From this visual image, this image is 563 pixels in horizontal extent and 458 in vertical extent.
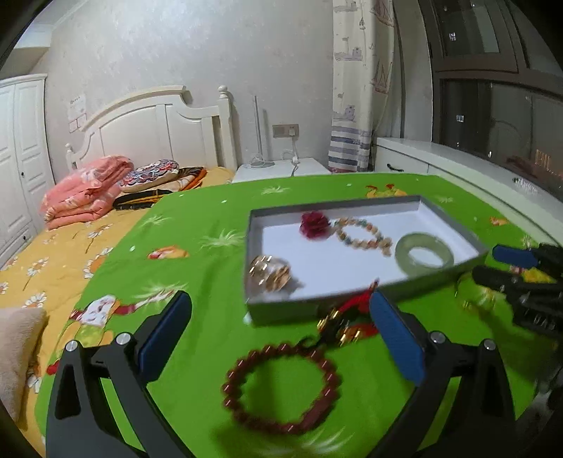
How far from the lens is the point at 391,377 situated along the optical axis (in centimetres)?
12.0

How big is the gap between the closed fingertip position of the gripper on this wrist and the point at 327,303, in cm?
5.8

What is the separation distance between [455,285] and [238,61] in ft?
5.099

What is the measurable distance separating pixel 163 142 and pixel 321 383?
158.7cm

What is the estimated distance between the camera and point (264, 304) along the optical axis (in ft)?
0.532

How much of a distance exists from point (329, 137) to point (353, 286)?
1.408 meters

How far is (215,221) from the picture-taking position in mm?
355

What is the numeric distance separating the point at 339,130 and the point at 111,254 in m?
1.181

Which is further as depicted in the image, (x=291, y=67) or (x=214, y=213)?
(x=291, y=67)

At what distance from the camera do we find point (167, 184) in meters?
1.005

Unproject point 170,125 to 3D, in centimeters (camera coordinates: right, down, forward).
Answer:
(-74.2, -71.9, 120.5)

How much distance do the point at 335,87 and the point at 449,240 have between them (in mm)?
1146

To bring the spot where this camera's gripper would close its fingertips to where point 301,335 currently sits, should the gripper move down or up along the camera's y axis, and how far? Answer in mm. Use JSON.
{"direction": "down", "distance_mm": 52}

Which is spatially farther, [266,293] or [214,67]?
[214,67]

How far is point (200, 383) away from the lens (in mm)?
129

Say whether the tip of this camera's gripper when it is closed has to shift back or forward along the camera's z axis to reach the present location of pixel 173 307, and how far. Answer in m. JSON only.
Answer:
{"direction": "back", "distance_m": 0.038}

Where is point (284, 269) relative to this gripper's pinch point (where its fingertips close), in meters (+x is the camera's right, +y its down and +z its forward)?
(0.004, 0.002, 0.079)

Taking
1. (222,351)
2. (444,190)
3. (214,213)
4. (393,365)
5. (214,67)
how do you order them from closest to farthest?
(393,365) < (222,351) < (214,213) < (444,190) < (214,67)

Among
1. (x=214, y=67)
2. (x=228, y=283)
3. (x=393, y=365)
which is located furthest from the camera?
(x=214, y=67)

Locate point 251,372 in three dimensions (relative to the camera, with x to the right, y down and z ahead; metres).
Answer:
(-0.022, 0.107, 0.140)

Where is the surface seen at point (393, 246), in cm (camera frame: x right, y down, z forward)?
(14.6, 1.9, 25.4)

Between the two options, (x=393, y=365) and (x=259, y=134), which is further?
(x=259, y=134)

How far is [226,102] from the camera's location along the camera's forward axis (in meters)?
1.170

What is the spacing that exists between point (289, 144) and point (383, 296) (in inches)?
56.65

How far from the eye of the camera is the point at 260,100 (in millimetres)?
1232

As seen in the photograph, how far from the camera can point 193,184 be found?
111.7 centimetres

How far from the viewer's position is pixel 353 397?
11.3 cm
